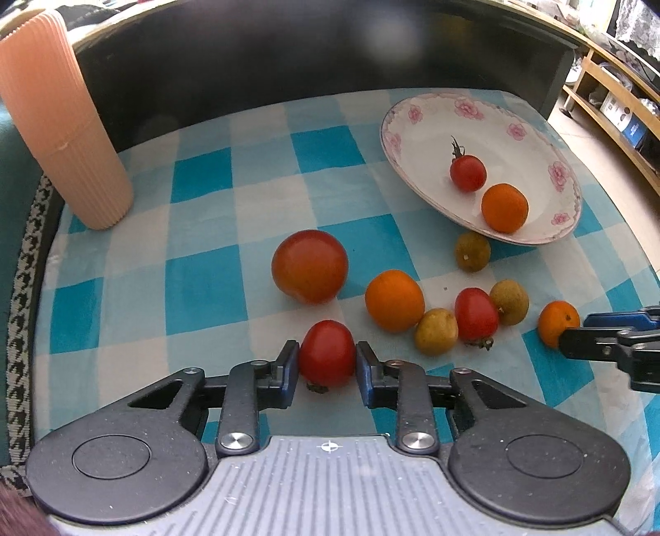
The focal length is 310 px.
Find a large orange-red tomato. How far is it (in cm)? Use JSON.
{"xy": [309, 265], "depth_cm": 16.3}
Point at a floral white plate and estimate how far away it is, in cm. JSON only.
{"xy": [416, 165], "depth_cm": 23.3}
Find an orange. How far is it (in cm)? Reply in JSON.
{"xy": [504, 208], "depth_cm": 18.8}
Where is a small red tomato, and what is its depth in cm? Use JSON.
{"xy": [468, 172], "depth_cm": 20.9}
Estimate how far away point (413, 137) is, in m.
0.246
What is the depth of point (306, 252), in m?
0.164
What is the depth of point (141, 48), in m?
0.175
